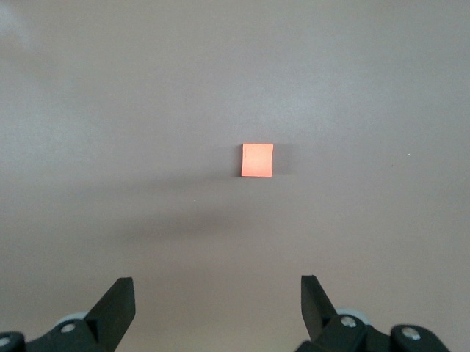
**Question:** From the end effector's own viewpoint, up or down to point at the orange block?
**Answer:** Up

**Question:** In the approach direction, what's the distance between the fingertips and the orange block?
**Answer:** ~39.6 cm

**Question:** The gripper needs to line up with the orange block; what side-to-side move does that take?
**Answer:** 5.4 cm to the right

